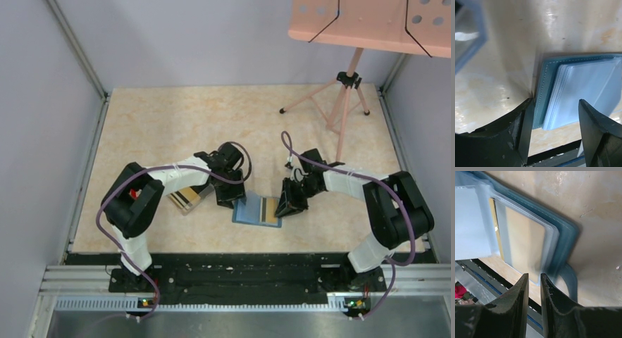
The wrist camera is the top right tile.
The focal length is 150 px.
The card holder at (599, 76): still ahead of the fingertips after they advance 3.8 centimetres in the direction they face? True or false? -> false
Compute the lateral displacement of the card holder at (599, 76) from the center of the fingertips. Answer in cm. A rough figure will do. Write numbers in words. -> five centimetres to the right
